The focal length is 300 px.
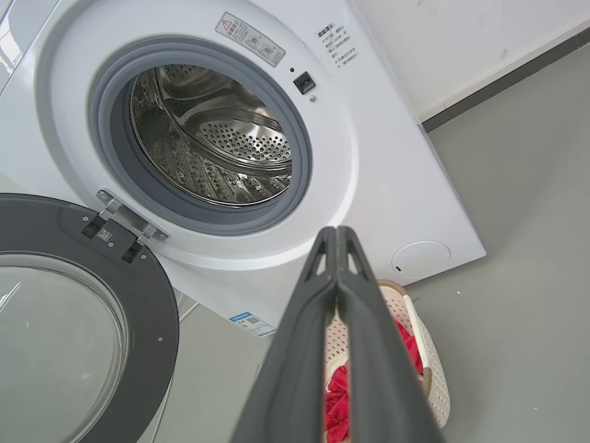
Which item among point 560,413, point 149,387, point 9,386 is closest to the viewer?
point 560,413

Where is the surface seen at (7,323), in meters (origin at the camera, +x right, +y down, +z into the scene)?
(-0.396, 0.140, 0.448)

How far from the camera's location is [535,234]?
541mm

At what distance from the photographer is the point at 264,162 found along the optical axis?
92.2cm

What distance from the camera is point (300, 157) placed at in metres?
0.473

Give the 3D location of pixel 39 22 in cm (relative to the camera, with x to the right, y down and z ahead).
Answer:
(-31.1, -24.2, 38.5)

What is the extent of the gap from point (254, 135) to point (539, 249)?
73.4cm

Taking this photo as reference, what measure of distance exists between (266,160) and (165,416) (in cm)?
84.5

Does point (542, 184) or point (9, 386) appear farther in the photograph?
point (542, 184)

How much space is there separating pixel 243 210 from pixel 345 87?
34.1 centimetres

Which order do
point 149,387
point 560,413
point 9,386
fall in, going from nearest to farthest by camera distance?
point 560,413 < point 9,386 < point 149,387

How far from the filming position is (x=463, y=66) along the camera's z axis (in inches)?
33.37

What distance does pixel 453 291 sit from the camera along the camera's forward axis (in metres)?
0.588

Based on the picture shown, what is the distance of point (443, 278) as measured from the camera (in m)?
0.621

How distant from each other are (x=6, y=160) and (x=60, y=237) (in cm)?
16.1

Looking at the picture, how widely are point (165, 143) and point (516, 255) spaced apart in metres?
0.853

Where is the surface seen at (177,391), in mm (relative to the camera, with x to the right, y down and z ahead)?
(-375, 541, 1010)

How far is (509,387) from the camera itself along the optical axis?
428mm

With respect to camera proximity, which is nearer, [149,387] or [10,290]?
[10,290]

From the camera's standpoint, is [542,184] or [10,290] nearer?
[10,290]

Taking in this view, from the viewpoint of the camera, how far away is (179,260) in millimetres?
654

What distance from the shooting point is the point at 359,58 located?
1.158ft

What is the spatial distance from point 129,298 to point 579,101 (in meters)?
1.072
